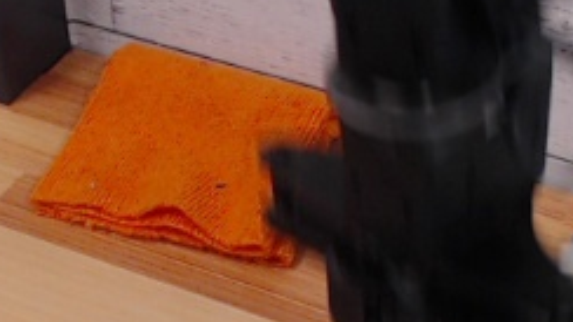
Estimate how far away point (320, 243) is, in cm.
38.8
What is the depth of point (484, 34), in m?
0.305
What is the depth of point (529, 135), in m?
0.348
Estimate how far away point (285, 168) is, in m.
0.373
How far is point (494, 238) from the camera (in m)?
0.347
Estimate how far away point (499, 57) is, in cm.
32.2
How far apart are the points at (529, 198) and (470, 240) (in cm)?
2.1
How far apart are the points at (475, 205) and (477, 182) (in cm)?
0.7
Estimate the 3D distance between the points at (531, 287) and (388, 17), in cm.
7.4
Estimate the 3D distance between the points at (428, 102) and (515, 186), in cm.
5.2
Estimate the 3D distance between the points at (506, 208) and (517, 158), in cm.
1.3
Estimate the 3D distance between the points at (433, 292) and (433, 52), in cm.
7.9
